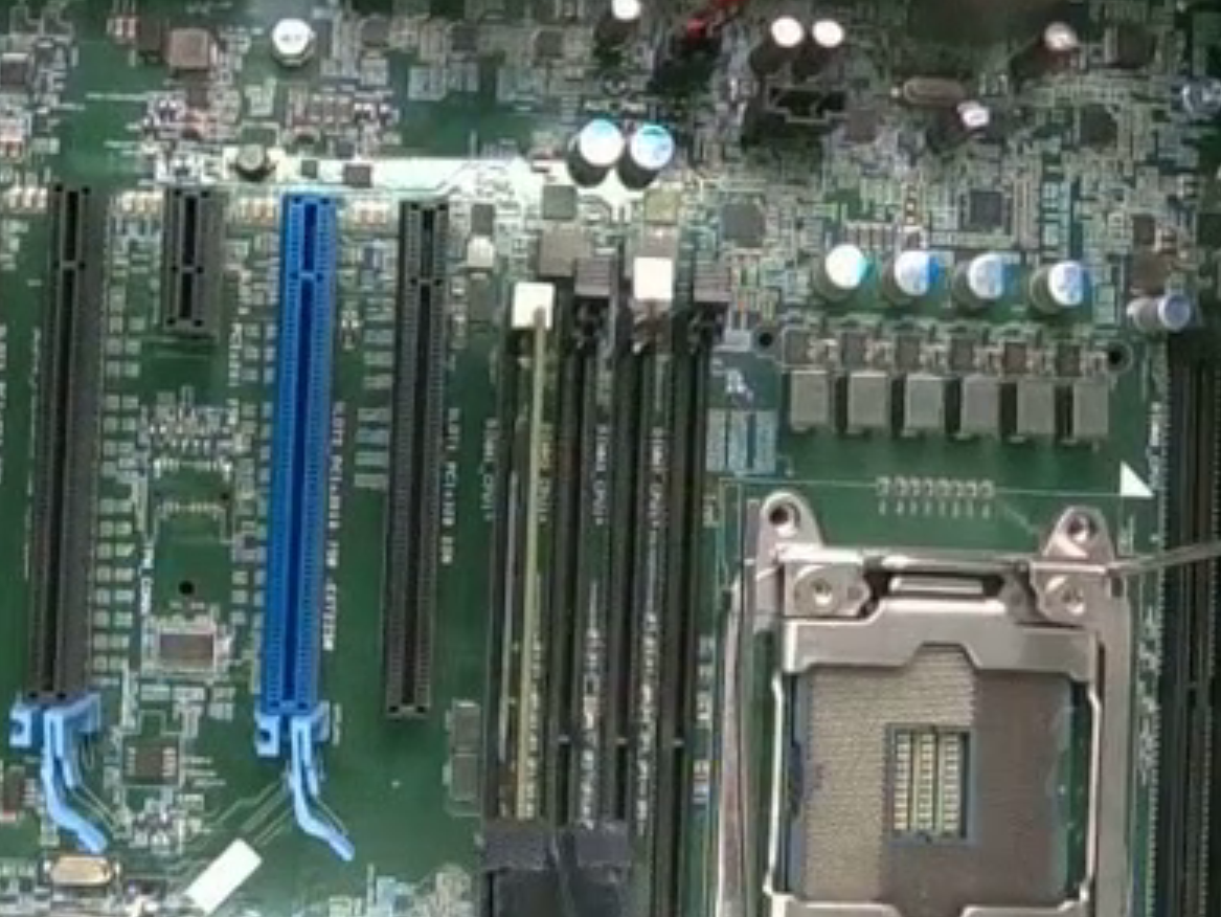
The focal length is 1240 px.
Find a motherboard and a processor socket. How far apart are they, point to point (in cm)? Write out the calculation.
Motherboard: pixel (450, 416), depth ≈ 22.3 cm
Processor socket: pixel (952, 745), depth ≈ 22.4 cm
Offset across the image ≈ 10.9 cm
Depth offset = 22.4 - 22.3 = 0.1 cm
Distance = sqrt(offset across the image^2 + depth offset^2) = sqrt(10.9^2 + 0.1^2) = 10.9 cm
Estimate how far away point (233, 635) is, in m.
0.22
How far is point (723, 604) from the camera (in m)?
0.22
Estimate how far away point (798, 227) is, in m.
0.23
